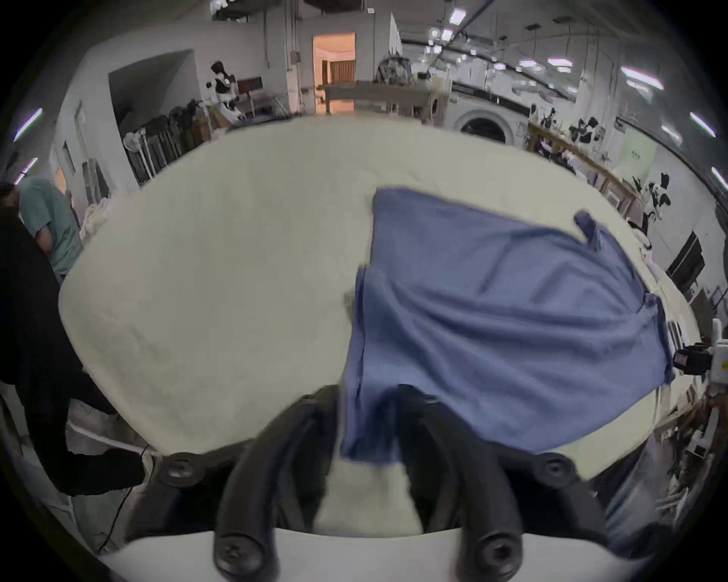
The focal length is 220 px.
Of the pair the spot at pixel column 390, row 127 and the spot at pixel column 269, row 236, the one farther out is the spot at pixel column 390, row 127.
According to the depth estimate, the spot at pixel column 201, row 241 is 23.5cm from the camera.
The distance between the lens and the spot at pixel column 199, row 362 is 16.5cm.
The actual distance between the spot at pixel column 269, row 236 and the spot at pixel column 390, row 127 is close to 70.4cm.
